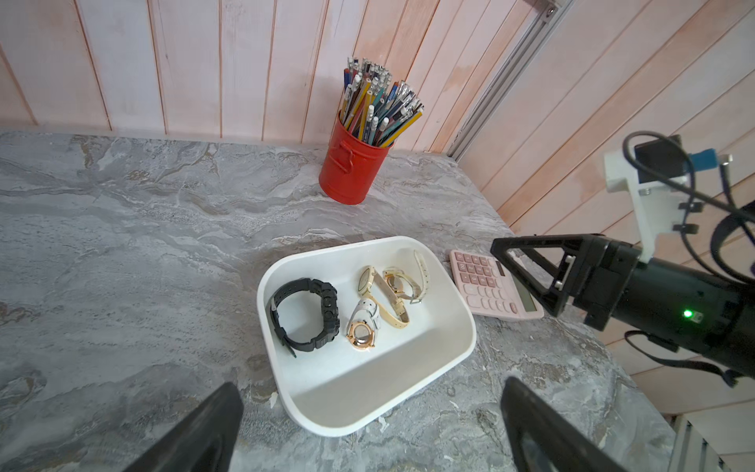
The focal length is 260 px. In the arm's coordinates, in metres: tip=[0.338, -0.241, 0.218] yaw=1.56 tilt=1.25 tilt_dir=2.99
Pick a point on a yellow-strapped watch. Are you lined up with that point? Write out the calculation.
Yellow-strapped watch: at (371, 277)
Going straight down, the gripper lands at: (283, 458)
Offset right in the image ≈ 0.066 m
Offset up in the image ≈ 0.172 m
Image right, in the arm's axes = (cos(yaw), sin(yaw)) = (cos(1.56), sin(1.56)) = (0.011, 1.000)
Image up, in the arm's axes = (-sin(yaw), cos(yaw)) = (-1.000, 0.011)
Move = offset right · image right + offset up · image up = 0.066 · (0.011, 1.000) + 0.172 · (-1.000, 0.011) = (-0.171, 0.068) m
Target = tip + move = (0.338, -0.241) + (-0.171, 0.068) = (0.167, -0.173) m
Distance to move = √((-0.171)² + 0.068²) = 0.184 m
Lined up (within 0.02 m)? 0.184 ≥ 0.02, so no
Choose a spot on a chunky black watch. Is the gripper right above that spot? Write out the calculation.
Chunky black watch: at (313, 286)
Going straight down, the gripper lands at: (283, 458)
Offset right in the image ≈ -0.004 m
Offset up in the image ≈ 0.145 m
Image right, in the arm's axes = (cos(yaw), sin(yaw)) = (cos(1.56), sin(1.56)) = (0.011, 1.000)
Image up, in the arm's axes = (-sin(yaw), cos(yaw)) = (-1.000, 0.011)
Move = offset right · image right + offset up · image up = -0.004 · (0.011, 1.000) + 0.145 · (-1.000, 0.011) = (-0.145, -0.002) m
Target = tip + move = (0.338, -0.241) + (-0.145, -0.002) = (0.193, -0.243) m
Distance to move = √((-0.145)² + (-0.002)²) = 0.145 m
Lined up (within 0.02 m)? 0.145 ≥ 0.02, so no
